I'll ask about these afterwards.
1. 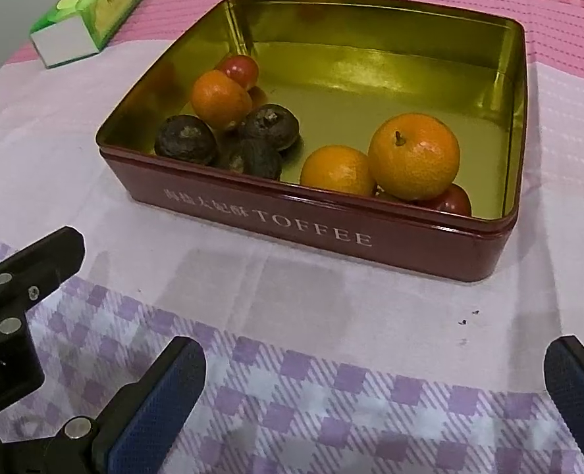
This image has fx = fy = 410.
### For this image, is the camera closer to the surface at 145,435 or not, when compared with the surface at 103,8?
Yes.

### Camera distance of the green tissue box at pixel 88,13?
~36 cm.

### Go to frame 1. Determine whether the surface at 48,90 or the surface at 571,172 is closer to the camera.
The surface at 571,172.

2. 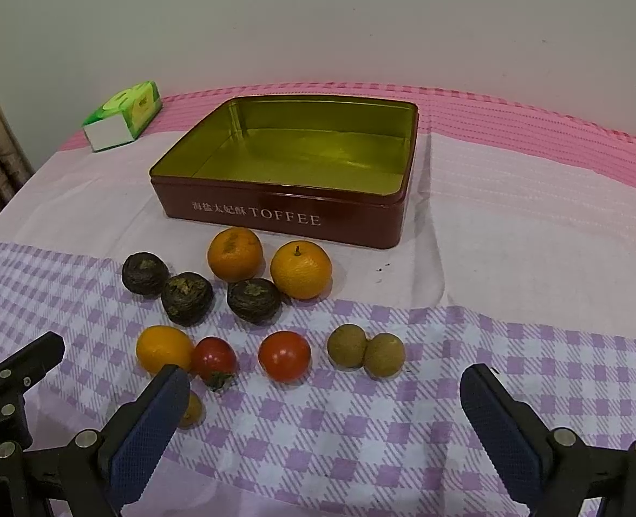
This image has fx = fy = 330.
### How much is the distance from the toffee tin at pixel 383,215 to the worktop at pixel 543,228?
~16 cm.

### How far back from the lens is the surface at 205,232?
~29 cm.

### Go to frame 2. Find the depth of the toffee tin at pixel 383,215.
~24 cm.

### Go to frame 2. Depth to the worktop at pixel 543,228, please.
~26 cm.

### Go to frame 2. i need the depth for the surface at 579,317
~20 cm.

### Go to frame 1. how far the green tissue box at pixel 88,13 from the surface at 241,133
~30 cm.

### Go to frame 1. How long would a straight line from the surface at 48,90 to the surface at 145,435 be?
~45 cm.

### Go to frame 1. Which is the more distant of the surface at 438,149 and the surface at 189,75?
The surface at 189,75.

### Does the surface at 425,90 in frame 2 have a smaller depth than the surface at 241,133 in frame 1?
No.

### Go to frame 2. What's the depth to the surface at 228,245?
~24 cm.

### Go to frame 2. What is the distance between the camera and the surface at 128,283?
~24 cm.

